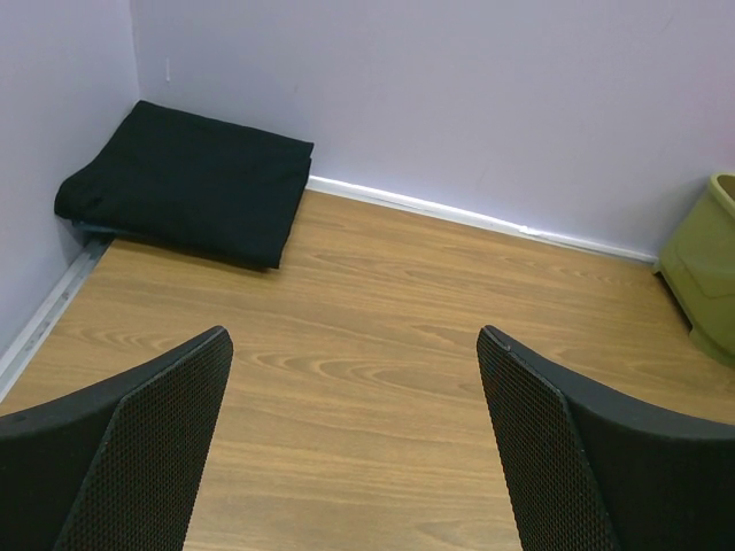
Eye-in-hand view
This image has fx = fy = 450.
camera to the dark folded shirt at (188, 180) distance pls 54.3 cm
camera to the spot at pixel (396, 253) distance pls 61.9 cm
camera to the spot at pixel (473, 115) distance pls 63.0 cm
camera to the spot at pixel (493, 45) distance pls 56.7 cm
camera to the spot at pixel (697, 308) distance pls 63.8 cm
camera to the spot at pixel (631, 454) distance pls 6.4 cm
